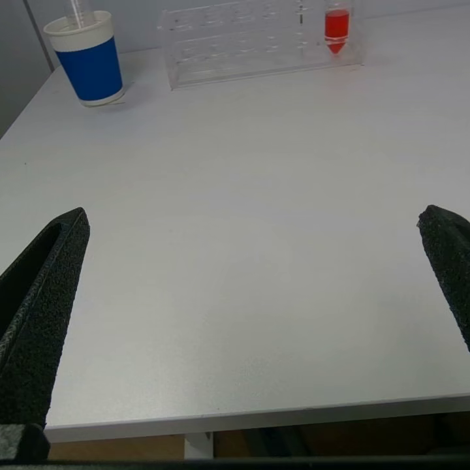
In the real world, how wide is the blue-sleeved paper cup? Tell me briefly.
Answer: For the blue-sleeved paper cup, the width is 0.065 m.
